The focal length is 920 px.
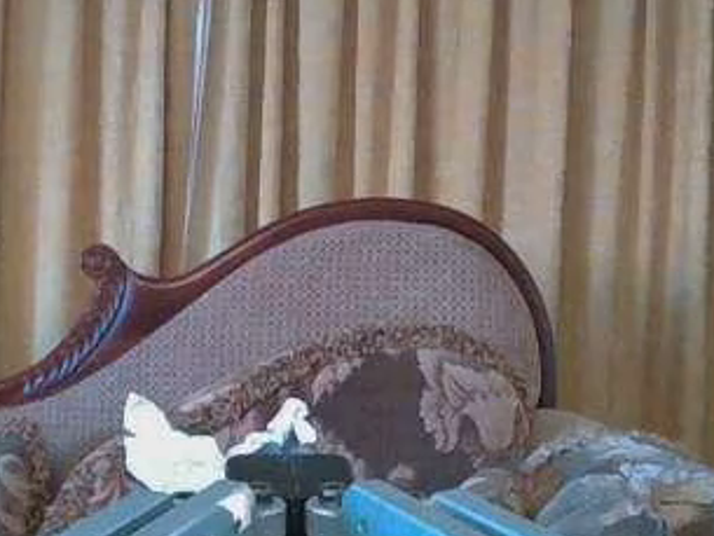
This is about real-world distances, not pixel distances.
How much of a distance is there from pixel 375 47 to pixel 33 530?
1344 millimetres

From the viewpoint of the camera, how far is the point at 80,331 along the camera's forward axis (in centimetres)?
156.1

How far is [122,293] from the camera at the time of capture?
1.573 meters

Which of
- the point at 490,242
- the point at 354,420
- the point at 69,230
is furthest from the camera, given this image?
the point at 69,230

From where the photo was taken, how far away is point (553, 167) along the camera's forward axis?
7.160 feet

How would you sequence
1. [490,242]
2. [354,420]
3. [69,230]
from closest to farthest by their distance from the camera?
1. [354,420]
2. [490,242]
3. [69,230]

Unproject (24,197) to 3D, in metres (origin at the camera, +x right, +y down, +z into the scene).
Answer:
(-0.763, -0.162, 2.026)

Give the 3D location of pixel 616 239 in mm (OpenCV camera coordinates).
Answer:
(606, -67, 2253)

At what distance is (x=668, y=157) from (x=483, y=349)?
1075 millimetres

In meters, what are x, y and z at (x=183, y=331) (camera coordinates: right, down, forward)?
(-0.299, 0.109, 1.554)

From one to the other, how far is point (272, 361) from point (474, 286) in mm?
411

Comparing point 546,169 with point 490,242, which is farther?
point 546,169

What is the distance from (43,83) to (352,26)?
72.9 cm

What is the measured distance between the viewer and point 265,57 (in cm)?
210.2

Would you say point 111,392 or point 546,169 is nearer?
point 111,392

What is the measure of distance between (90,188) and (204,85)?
0.353 meters

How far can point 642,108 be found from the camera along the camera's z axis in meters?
2.255

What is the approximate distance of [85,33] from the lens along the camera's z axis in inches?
80.01

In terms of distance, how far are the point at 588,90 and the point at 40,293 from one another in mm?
1362

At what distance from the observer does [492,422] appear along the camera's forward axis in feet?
4.431

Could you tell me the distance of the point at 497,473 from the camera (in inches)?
46.81

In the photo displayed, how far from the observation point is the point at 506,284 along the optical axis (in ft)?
5.344
